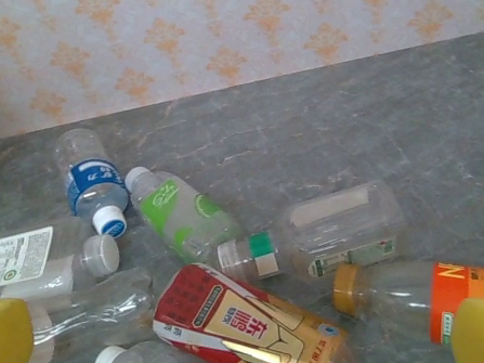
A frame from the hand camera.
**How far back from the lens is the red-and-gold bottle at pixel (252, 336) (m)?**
approximately 0.296 meters

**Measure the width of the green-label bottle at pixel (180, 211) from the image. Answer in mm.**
approximately 55 millimeters

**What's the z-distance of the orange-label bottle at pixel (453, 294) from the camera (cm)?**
approximately 29.1 centimeters

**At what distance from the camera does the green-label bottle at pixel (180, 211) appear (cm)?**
approximately 40.1 centimeters

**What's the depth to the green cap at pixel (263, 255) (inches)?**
approximately 14.3 inches

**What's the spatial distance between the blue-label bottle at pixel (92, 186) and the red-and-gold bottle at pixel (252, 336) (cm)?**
approximately 24.8 centimeters

